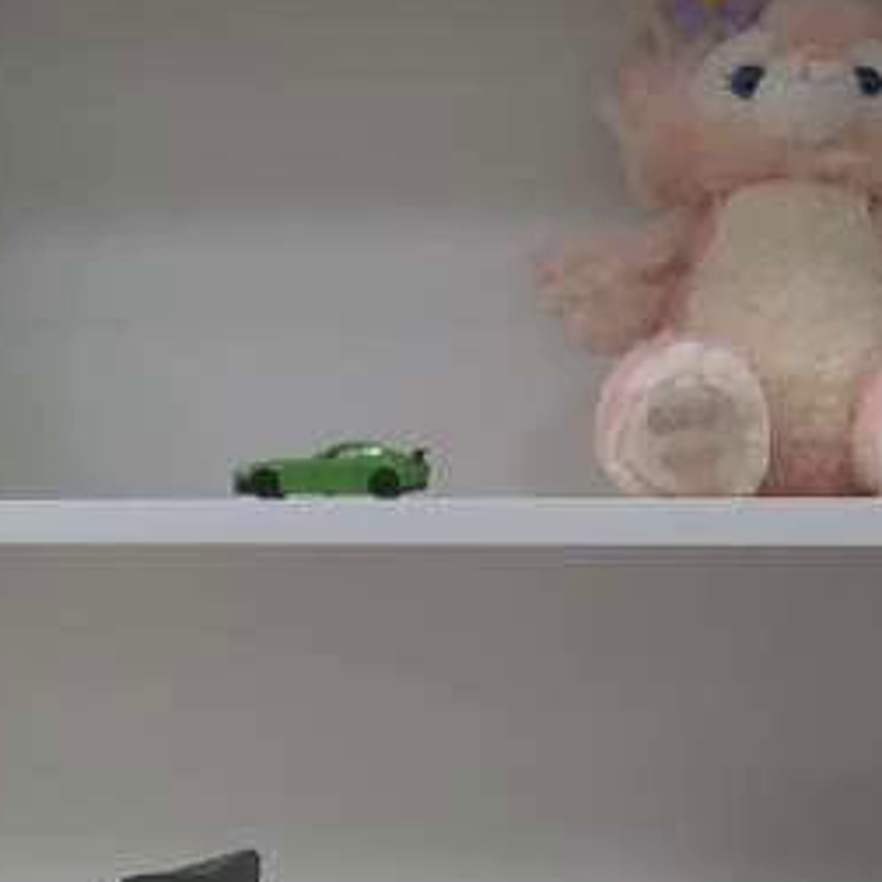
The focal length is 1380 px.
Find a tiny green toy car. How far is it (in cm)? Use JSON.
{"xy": [334, 470], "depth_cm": 56.9}
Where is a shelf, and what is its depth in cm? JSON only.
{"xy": [439, 523], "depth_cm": 54.4}
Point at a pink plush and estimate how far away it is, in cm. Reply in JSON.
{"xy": [806, 229], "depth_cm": 62.7}
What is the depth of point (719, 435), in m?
0.546
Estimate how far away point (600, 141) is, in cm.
76.5
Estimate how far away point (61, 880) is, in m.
0.827
